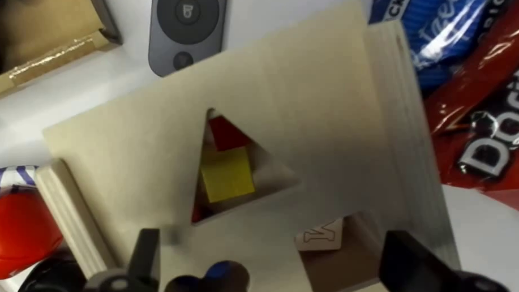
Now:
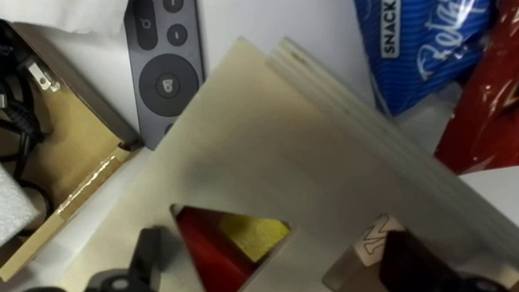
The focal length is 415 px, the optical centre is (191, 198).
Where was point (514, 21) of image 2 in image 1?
[485, 57]
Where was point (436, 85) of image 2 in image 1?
hidden
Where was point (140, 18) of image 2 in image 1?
out of view
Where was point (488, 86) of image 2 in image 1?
[443, 105]
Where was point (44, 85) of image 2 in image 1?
out of view
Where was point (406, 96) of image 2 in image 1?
hidden
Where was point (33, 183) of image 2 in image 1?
out of view
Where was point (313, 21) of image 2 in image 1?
out of view
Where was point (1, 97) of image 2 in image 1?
out of view
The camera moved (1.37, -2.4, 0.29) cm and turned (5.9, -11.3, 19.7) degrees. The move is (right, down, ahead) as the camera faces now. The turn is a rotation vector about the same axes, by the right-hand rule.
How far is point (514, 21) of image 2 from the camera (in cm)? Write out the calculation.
Same point in image 1: (485, 57)
Lens distortion: small
With the camera's turn undone = (485, 57) rotated by (-5.9, 11.3, -19.7) degrees = (539, -31)
Disparity in y = -31 - 21 = -52 px
Pixels from centre = -31 - 198 = -229 px
Depth = (focal length * move down - pixels from centre * move ahead) / disparity = (415 * (-2.4) - (-229) * 0.29) / (-52) = (-996 - (-66.41)) / (-52) = -929.59 / (-52) = 17.9 cm
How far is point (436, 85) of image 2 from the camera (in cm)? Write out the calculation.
Same point in image 1: hidden, so can't triangulate
Estimated depth: about 21.5 cm
